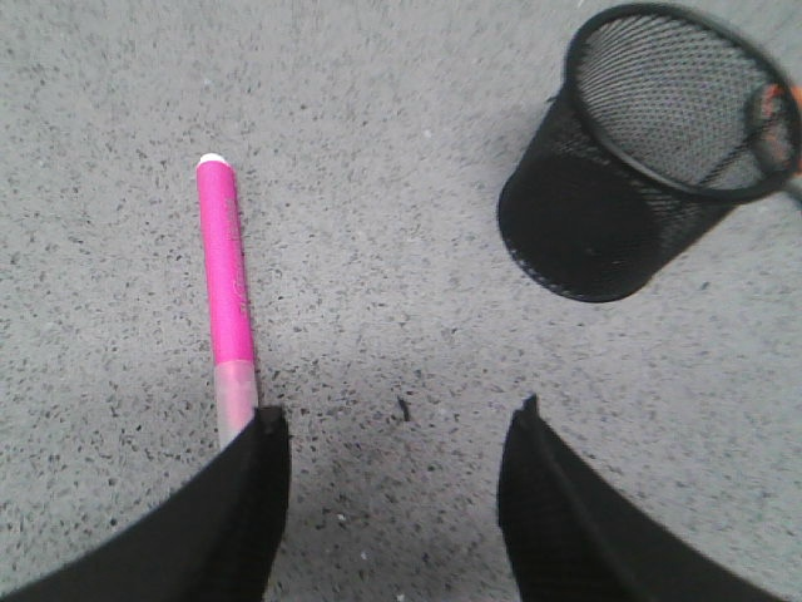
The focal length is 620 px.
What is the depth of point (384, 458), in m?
0.244
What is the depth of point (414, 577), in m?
0.228
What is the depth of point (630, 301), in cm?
29.2
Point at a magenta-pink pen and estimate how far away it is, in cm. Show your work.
Position in the image: (232, 341)
Endpoints: (208, 301), (245, 297)
Apparent size = √((245 - 208)² + (301 - 297)²) = 37 px
True size ≈ 1.5 cm
Depth = focal length × true size / apparent size = 620 × 1.5 / 37 = 25.1 cm
